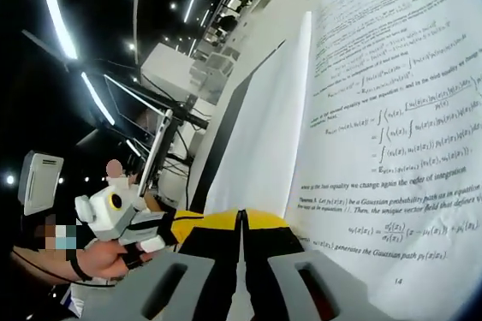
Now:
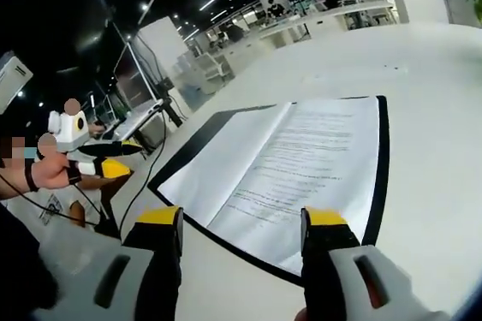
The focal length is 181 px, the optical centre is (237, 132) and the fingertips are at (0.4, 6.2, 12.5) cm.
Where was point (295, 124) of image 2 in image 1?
[335, 19]
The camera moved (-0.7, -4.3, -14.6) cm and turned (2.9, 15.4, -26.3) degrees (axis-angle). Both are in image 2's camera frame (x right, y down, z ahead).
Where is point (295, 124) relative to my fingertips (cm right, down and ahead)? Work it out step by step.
Match in image 1: (335, 19)
Lens distortion: too large to triangulate
Depth ≈ 30.9 cm
Right of the camera ≈ 10.2 cm
Down from the camera ≈ -1.4 cm
Offset = (right, down, depth) - fingertips = (10.2, -1.4, 30.9) - (0.4, 6.2, 12.5) = (9.8, -7.6, 18.4) cm
Between the fingers? no
